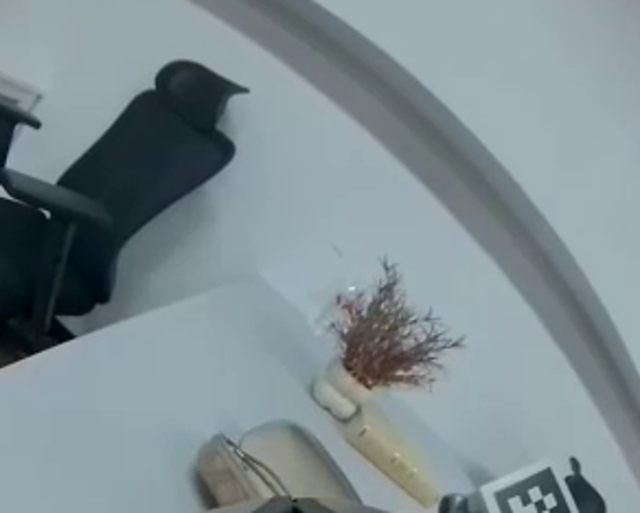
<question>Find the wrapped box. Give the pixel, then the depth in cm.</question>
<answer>can't see any wrapped box</answer>
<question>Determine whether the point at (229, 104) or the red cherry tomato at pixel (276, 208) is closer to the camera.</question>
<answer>not in the image</answer>
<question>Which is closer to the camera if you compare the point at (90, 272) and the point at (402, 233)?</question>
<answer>point at (90, 272)</answer>
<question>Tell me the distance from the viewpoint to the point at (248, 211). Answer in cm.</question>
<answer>105.7</answer>
